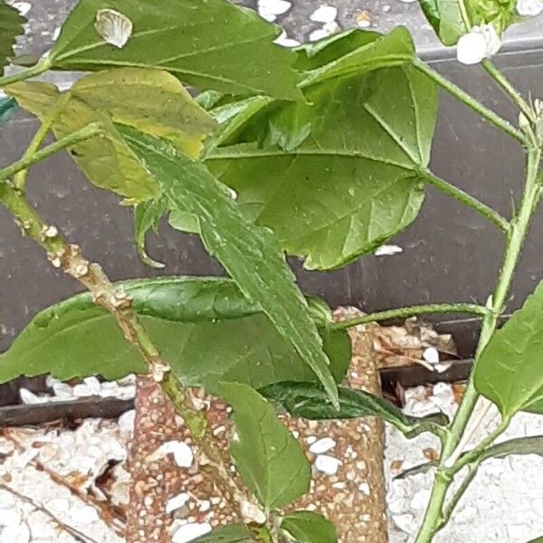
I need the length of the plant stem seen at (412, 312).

~5.9 cm

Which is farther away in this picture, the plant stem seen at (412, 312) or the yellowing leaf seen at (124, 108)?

the plant stem

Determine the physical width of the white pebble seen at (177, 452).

~1.1 cm

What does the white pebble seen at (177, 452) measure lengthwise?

~2.0 cm

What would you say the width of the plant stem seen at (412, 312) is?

~0.3 cm

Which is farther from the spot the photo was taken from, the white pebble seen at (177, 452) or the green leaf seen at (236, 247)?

the white pebble

